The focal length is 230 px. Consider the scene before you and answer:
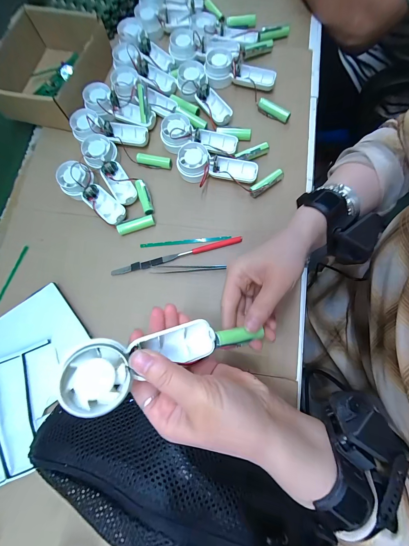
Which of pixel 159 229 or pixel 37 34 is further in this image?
pixel 37 34

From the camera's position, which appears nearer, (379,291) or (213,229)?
(379,291)

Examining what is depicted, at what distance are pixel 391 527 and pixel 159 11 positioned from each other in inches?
26.96

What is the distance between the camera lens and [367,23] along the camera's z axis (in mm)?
352

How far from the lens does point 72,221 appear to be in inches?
12.90

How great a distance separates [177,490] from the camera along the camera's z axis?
0.176 m

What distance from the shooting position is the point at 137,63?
0.357 metres

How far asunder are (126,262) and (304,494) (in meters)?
0.285

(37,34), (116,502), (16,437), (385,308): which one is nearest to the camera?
(116,502)

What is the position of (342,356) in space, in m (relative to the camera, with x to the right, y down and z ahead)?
(0.187, 0.113, 0.314)

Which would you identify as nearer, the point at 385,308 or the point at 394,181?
the point at 385,308

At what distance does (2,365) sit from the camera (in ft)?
0.910

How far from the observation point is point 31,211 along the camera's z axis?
1.094ft

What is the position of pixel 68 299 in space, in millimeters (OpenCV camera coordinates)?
(-176, 34, 299)

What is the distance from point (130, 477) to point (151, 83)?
0.487 meters

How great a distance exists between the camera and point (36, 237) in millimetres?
322

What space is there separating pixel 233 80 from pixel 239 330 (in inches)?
14.90

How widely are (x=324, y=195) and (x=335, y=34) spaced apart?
340mm

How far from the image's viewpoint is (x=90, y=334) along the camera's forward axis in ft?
0.934

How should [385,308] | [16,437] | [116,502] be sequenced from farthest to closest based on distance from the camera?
[16,437]
[385,308]
[116,502]

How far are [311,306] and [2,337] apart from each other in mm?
442

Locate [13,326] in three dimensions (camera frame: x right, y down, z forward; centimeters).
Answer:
(-23.9, 6.6, 28.8)

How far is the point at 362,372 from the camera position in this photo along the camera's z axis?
0.290 m
